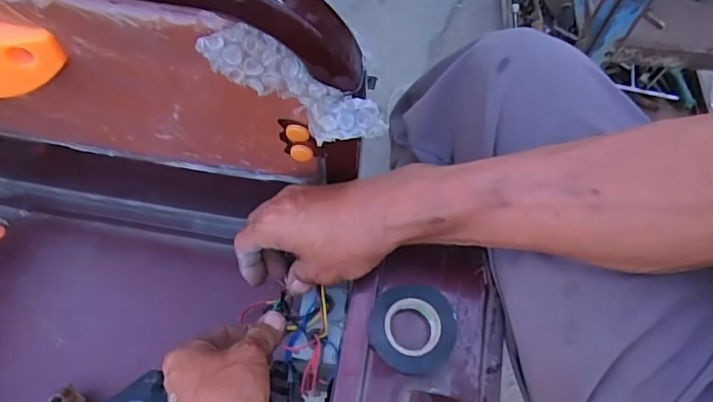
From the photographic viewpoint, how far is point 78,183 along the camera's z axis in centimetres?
57.4

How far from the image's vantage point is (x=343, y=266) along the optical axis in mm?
352

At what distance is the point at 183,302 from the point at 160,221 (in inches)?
3.63

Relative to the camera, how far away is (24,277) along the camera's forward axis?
1.820 ft

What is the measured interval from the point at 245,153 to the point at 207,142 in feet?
0.090

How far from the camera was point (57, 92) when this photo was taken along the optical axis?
33.6 cm

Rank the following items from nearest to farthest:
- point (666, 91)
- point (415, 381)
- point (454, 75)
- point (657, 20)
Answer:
1. point (415, 381)
2. point (454, 75)
3. point (657, 20)
4. point (666, 91)

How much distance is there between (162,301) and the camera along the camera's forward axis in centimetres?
55.6

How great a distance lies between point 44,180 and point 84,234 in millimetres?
74

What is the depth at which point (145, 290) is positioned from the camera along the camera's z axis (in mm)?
558

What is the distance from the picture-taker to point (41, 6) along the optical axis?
26.3 cm

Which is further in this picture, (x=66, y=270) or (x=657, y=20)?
(x=657, y=20)

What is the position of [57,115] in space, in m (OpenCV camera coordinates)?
(-0.210, -0.060, 0.361)

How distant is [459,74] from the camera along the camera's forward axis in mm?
416

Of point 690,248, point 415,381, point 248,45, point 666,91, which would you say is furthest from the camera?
point 666,91

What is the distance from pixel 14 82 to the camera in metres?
0.303

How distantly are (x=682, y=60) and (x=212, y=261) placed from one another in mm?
658

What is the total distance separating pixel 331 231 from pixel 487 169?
109 millimetres

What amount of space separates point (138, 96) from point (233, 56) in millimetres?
99

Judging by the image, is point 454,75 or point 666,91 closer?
point 454,75

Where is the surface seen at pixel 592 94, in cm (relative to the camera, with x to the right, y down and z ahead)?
(17.0, -7.7, 37.1)

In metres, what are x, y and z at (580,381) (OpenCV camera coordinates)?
(0.144, 0.116, 0.328)
